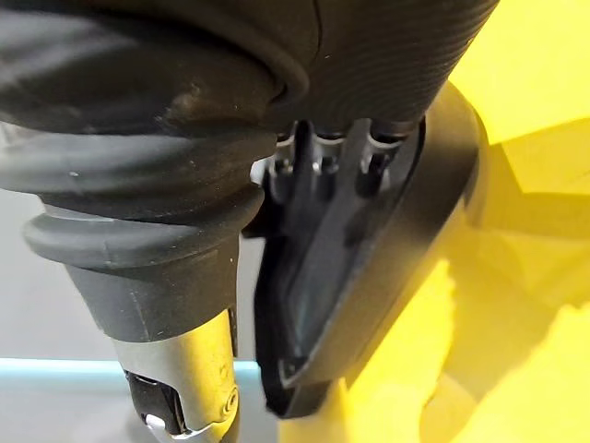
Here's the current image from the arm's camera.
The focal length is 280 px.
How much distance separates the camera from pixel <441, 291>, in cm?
13.0 centimeters from the camera.
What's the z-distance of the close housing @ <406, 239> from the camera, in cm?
The close housing @ <406, 239> sits about 11.8 centimeters away.
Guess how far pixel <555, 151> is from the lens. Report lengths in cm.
The depth is 9.5 centimeters.
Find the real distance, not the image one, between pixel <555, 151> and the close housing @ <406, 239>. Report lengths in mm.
Straight line: 57 millimeters.
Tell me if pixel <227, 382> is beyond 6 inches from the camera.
no
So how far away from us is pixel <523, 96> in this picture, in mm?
That's 103 millimeters.
